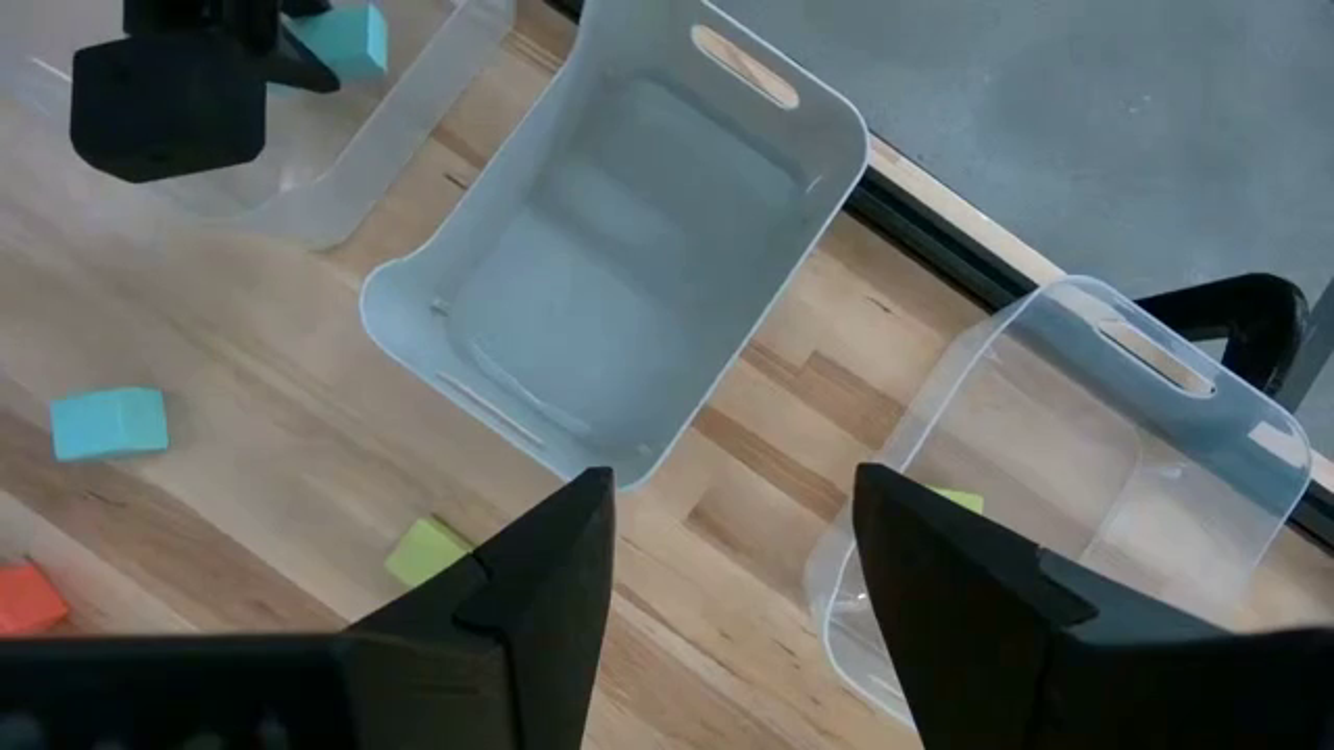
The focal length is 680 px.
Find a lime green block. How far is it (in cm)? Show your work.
Location: (428, 551)
Opposite edges: (402, 583), (449, 529)
Size in pixels = √((449 − 402)² + (583 − 529)²) = 72 px
Real size ≈ 3.4 cm
Depth = focal length × real size ÷ size in pixels = 680 × 3.4 ÷ 72 = 32.1 cm
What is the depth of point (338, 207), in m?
0.36
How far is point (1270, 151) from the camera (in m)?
1.32
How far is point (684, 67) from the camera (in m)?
0.34
